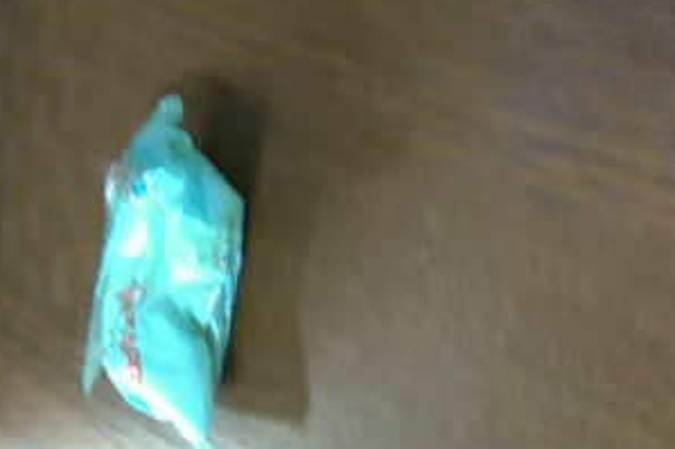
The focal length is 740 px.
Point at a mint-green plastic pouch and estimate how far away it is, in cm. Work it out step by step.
Position in the image: (165, 294)
Endpoints: (101, 265), (235, 282)
Size in pixels = sqrt((235 - 101)**2 + (282 - 265)**2) = 135 px
True size ~ 4.9 cm
Depth = focal length * true size / size in pixels = 740 * 4.9 / 135 = 26.9 cm
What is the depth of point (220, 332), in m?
0.288
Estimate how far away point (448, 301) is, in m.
0.244
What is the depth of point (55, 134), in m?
0.356
